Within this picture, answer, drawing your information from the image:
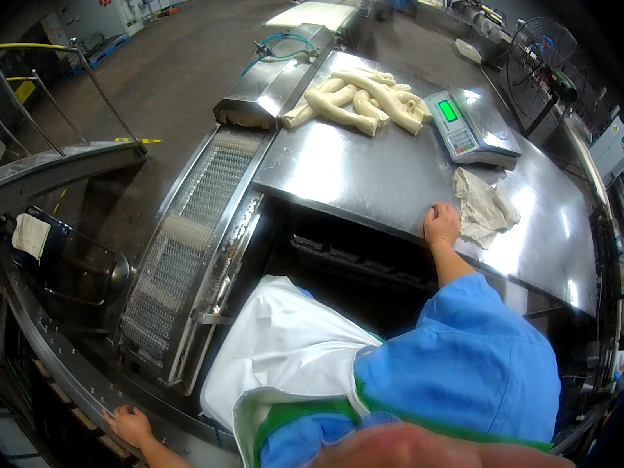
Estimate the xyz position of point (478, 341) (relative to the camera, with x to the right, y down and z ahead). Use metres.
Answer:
(0.153, 0.096, 0.162)

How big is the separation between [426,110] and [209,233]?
30.45 inches

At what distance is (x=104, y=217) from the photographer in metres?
1.263

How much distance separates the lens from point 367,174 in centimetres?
59.9

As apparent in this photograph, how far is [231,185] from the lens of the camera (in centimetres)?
57.1

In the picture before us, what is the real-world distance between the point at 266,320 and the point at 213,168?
430 mm

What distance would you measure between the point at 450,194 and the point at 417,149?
0.172 m

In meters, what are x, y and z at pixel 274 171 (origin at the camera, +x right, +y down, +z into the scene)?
(-0.093, -0.158, 0.585)

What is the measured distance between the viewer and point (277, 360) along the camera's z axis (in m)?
0.511

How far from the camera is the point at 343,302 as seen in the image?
1.282 metres

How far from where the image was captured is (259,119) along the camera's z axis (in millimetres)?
605

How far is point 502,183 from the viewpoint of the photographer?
0.580m

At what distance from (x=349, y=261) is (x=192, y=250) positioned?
43.7 cm

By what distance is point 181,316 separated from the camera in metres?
0.451

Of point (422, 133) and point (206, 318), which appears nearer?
point (206, 318)

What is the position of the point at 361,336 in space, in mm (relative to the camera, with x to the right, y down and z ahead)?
(113, 225, 491)

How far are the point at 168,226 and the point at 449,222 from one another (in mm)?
688

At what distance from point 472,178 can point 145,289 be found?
94.1 centimetres

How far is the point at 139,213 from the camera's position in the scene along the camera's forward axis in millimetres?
1429
